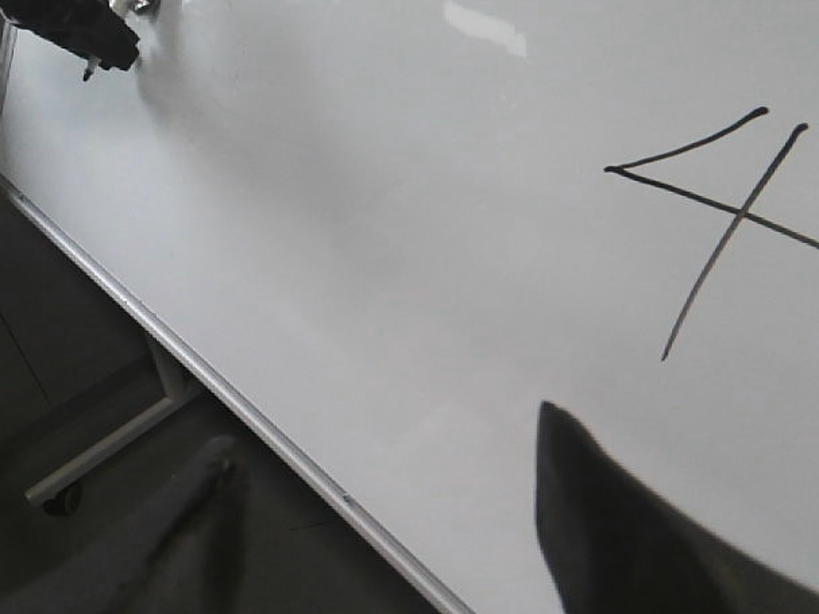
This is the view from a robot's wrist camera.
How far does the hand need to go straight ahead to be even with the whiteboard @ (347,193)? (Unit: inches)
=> 13.8 in forward.
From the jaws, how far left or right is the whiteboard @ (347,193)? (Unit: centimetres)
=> It's 3.0 cm to the left.
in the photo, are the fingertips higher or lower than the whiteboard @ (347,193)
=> The fingertips are lower in the photo.
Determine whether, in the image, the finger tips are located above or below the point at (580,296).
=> The finger tips appear below the point at (580,296) in the image.
